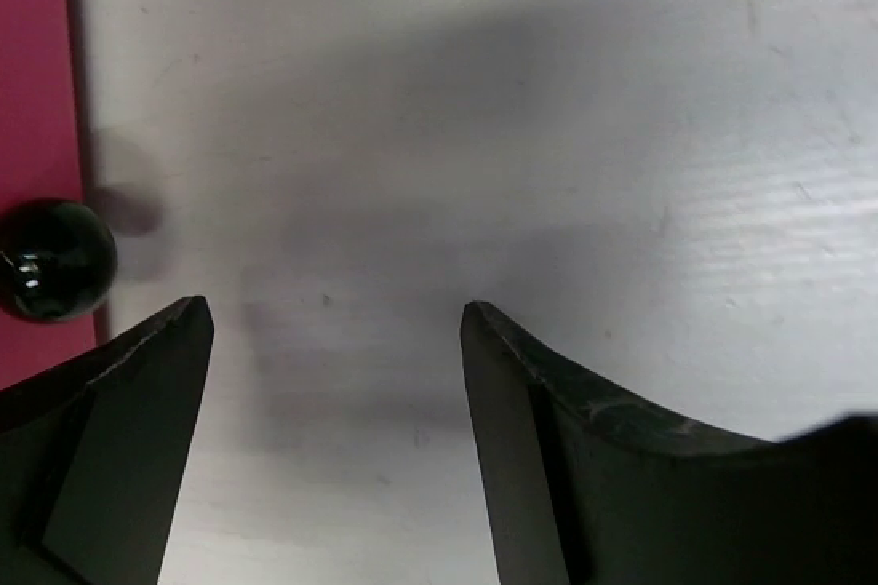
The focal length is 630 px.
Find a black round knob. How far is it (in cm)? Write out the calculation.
Position in the image: (47, 259)
Edges: (47, 200), (47, 323)
Size in the image = 323 - 200 = 123 px
True size: about 2.9 cm
Depth = focal length * true size / size in the image = 630 * 2.9 / 123 = 14.9 cm
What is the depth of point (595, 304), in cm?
14.0
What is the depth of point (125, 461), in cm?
10.0
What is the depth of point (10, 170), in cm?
14.7
